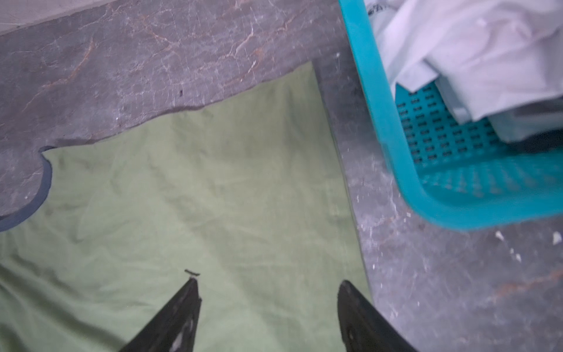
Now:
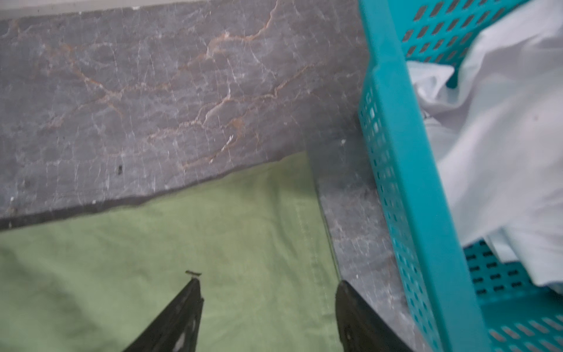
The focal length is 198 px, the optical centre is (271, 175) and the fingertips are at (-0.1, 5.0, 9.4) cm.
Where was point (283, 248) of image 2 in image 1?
[295, 131]
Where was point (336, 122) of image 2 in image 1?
[332, 41]
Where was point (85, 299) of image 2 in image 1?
[167, 170]
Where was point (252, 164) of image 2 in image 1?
[270, 79]
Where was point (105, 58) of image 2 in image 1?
[167, 20]
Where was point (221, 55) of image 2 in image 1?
[245, 5]
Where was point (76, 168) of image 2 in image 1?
[154, 95]
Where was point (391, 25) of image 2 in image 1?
out of view
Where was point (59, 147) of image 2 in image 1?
[142, 83]
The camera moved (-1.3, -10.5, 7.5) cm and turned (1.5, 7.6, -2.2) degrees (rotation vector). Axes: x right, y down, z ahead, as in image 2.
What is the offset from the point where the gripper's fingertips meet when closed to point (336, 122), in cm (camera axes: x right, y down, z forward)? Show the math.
Match in image 1: (332, 41)
Lens distortion: small, but non-square pixels can throw off triangulation
Estimated depth ≈ 19.4 cm
Right of the camera ≈ 6.4 cm
Down from the camera ≈ -4.9 cm
Offset = (right, down, depth) − fingertips = (6.4, -4.9, 19.4) − (-0.1, 5.0, 9.4) = (6.5, -9.9, 10.0) cm
Between the fingers? no
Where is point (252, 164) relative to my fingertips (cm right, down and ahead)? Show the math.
Match in image 1: (270, 79)
Lens distortion: small, but non-square pixels can throw off triangulation
Estimated depth ≈ 19.1 cm
Right of the camera ≈ -1.9 cm
Down from the camera ≈ -0.9 cm
Offset = (right, down, depth) − fingertips = (-1.9, -0.9, 19.1) − (-0.1, 5.0, 9.4) = (-1.8, -5.9, 9.7) cm
Between the fingers? no
